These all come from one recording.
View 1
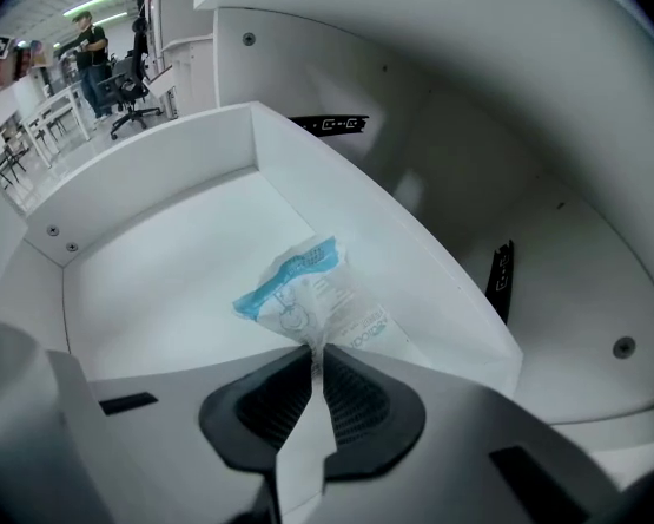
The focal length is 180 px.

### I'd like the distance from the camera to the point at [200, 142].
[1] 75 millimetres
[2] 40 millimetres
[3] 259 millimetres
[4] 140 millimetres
[4]

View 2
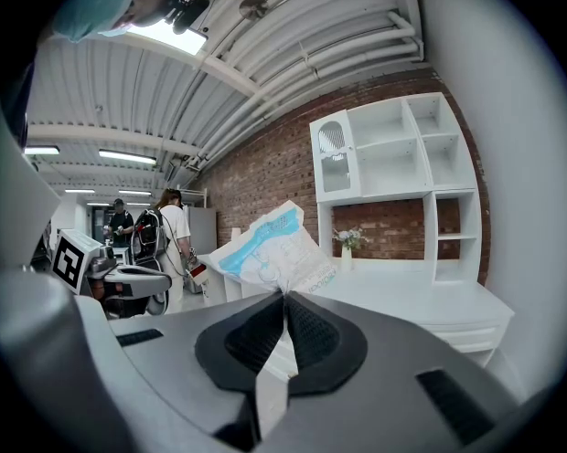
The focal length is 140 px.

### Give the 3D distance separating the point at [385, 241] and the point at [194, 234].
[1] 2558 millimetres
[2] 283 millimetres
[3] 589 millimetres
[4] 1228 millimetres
[1]

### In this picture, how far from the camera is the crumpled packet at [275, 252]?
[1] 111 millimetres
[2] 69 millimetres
[1]

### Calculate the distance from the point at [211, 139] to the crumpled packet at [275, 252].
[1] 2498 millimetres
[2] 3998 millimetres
[1]

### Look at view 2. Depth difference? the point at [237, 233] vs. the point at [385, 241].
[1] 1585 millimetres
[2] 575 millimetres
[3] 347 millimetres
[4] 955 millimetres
[4]

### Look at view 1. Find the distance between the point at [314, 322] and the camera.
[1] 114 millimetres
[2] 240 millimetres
[1]

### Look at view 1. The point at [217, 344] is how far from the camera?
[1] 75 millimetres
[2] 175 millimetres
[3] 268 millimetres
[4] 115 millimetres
[4]

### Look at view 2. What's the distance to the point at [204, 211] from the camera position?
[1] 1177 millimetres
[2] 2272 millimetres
[2]

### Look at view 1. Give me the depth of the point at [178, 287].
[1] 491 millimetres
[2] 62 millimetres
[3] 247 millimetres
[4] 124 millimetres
[4]

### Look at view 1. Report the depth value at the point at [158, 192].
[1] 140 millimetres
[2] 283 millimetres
[1]

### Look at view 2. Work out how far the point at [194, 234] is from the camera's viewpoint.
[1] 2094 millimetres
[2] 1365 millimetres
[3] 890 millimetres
[1]

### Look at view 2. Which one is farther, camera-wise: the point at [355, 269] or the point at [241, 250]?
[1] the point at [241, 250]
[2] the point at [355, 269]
[2]

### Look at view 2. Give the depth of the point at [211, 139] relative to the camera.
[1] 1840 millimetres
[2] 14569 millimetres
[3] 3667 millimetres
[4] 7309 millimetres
[1]

